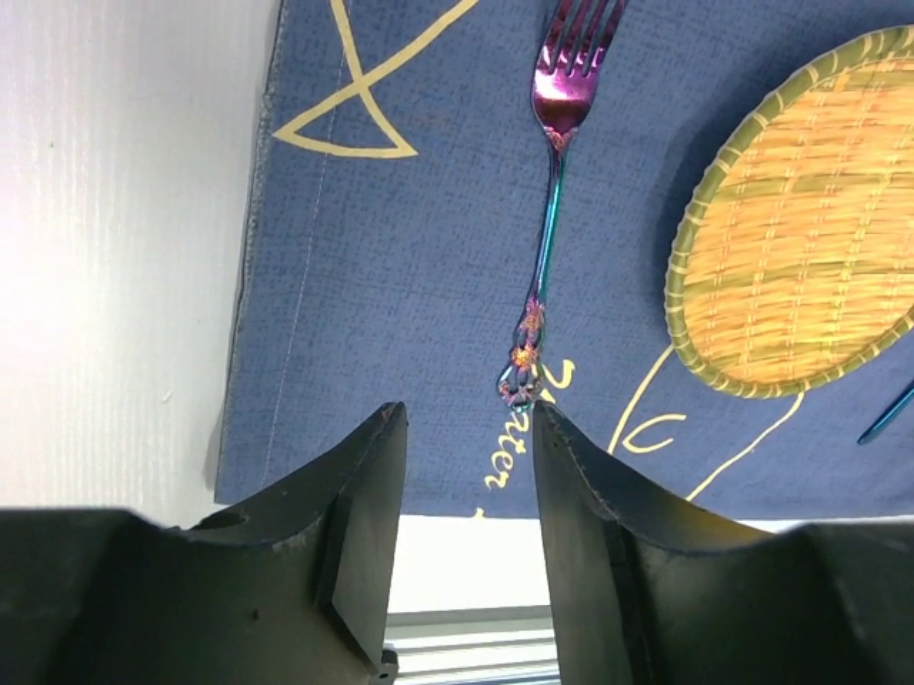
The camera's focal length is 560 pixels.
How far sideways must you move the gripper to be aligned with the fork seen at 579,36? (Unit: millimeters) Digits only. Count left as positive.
-39

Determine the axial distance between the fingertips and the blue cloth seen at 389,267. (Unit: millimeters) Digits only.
89

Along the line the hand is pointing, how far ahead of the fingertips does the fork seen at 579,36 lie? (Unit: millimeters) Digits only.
132

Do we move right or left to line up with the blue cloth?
left

